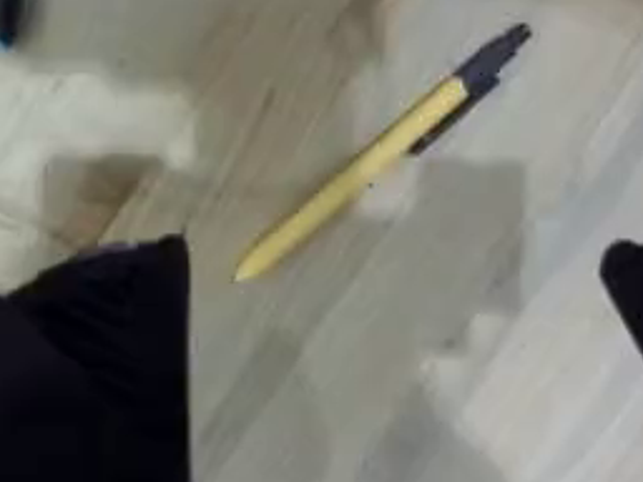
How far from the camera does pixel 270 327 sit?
1.201 ft

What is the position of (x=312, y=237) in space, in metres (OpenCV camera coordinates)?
(-0.004, -0.002, 0.364)

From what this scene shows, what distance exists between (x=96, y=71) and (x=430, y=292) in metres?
0.158

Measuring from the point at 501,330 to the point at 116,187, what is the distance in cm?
16.4

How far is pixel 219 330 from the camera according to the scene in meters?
0.363

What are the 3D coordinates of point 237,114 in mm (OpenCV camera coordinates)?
(-33, -49, 352)

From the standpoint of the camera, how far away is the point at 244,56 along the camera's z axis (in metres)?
0.350

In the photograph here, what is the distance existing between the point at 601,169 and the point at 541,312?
62mm

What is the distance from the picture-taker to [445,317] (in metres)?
0.379

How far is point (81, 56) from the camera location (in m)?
0.338

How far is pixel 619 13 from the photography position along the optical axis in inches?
14.74

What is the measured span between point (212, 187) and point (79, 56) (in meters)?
0.072

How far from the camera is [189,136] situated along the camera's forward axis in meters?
0.350

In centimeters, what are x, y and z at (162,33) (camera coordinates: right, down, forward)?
(-6.1, -8.0, 34.3)

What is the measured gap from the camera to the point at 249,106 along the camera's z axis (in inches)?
13.89

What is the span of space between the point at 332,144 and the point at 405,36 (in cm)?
5.0

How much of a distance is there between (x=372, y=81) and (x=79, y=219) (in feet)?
0.415

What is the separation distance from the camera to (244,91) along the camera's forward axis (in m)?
0.352

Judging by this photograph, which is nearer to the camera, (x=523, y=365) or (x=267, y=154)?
(x=267, y=154)

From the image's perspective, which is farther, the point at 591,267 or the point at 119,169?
the point at 591,267
